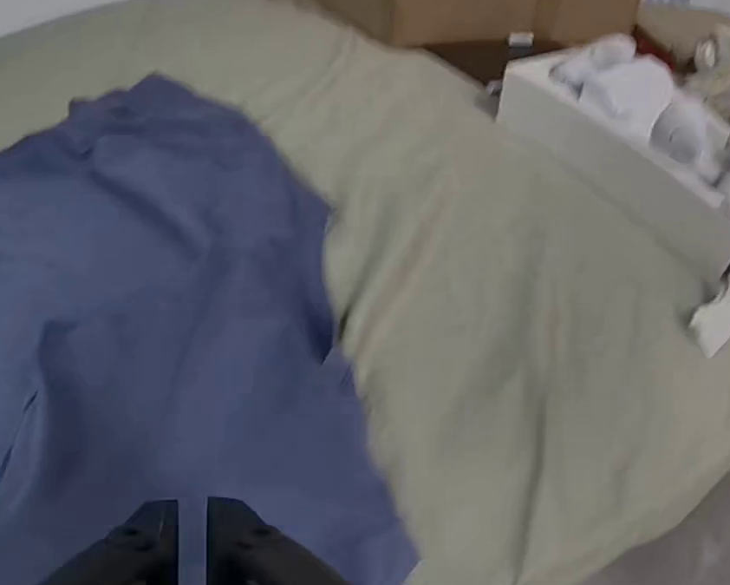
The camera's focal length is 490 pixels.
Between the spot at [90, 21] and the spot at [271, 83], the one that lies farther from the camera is the spot at [90, 21].
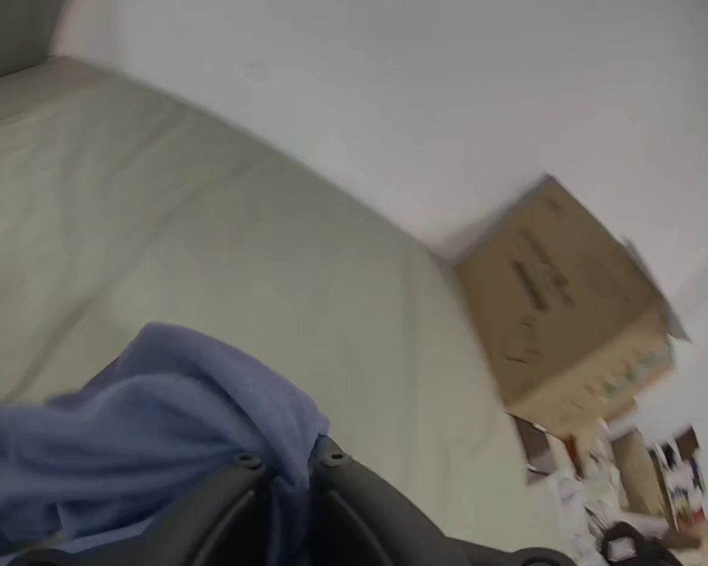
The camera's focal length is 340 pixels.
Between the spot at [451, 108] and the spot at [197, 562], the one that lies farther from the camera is the spot at [451, 108].
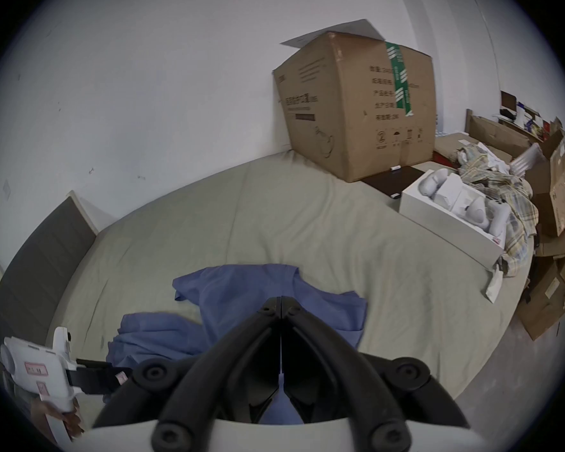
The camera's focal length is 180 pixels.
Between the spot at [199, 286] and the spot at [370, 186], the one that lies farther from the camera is the spot at [370, 186].
